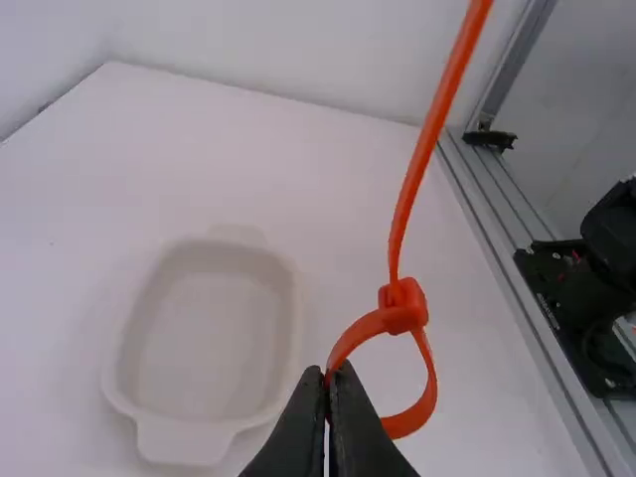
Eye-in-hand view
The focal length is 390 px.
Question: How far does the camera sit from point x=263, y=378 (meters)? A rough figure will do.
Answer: 0.34 m.

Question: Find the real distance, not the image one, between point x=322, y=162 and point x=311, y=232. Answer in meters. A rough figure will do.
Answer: 0.19 m.

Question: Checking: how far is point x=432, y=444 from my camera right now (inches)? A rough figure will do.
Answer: 13 in.

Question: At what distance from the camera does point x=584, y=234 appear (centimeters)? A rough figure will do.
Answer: 38 cm.

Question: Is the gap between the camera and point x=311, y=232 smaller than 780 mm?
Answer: Yes.

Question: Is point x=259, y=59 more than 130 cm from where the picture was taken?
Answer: No.

